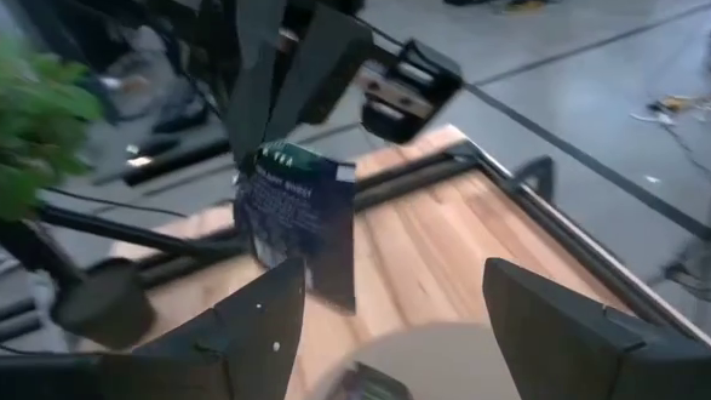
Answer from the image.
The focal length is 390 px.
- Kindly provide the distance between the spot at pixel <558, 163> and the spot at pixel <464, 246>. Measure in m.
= 1.723
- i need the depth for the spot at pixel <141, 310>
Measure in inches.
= 22.6
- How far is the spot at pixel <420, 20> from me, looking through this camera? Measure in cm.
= 467.0
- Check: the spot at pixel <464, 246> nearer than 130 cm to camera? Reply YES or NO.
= YES
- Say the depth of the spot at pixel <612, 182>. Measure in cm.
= 183.2
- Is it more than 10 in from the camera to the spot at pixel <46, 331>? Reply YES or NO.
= YES
